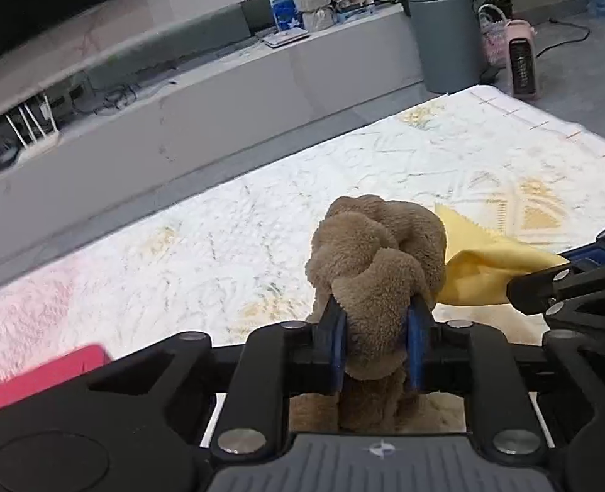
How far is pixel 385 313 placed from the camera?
128 mm

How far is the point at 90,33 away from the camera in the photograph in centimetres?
146.7

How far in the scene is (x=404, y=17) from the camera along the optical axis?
1493mm

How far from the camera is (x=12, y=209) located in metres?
1.493

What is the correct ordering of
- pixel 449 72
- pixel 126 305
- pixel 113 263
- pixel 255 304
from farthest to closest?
pixel 449 72, pixel 113 263, pixel 126 305, pixel 255 304

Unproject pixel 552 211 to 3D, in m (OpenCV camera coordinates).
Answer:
(0.182, -0.023, 0.310)

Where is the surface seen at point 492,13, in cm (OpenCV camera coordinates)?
(70.3, -87.9, 152.2)

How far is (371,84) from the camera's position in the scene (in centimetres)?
159.8

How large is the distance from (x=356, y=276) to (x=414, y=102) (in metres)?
1.516

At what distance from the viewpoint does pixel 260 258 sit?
38.2 cm

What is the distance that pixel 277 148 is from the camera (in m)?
1.541

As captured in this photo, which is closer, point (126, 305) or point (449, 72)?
point (126, 305)

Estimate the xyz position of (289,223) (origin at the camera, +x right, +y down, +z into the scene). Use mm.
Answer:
(-11, -19, 411)

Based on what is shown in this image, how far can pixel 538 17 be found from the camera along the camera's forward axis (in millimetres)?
1859

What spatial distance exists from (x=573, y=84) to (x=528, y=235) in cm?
133.4

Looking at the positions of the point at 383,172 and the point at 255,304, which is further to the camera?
the point at 383,172

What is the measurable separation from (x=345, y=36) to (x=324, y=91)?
20.8cm

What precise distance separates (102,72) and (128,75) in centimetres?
10.7

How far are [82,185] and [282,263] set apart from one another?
1401mm

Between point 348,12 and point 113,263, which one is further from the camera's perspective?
point 348,12

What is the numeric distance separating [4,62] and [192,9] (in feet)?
2.499

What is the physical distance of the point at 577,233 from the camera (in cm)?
28.4

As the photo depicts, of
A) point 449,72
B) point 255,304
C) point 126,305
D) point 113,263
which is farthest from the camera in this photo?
point 449,72
